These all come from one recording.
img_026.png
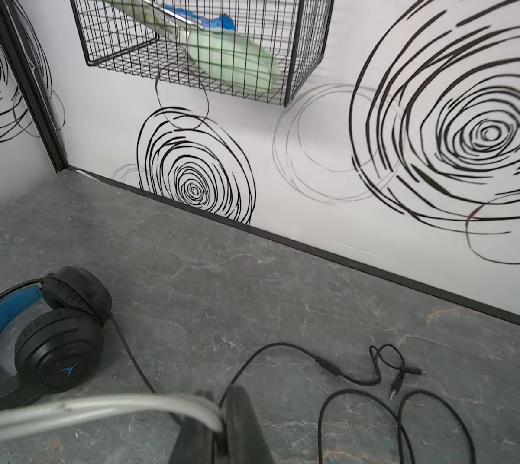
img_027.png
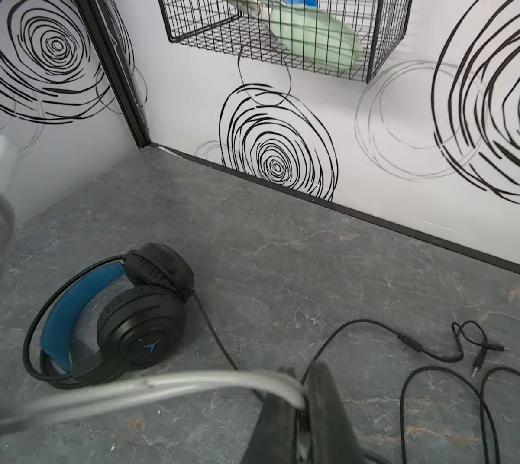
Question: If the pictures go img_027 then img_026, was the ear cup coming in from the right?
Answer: Yes.

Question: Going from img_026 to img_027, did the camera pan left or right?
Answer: Left.

